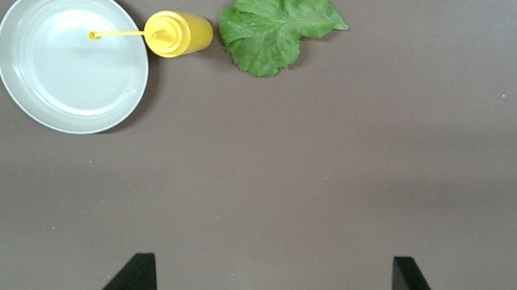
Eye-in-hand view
If this photo were rotated a quarter turn counterclockwise, would the green lettuce leaf end up above or below the yellow squeeze bottle seen at <177, 32>?

Above.

If the green lettuce leaf and the yellow squeeze bottle seen at <177, 32> were packed into a tray keeping their left-to-right order from the photo, which end would the yellow squeeze bottle seen at <177, 32> go in, right or left?

Left.

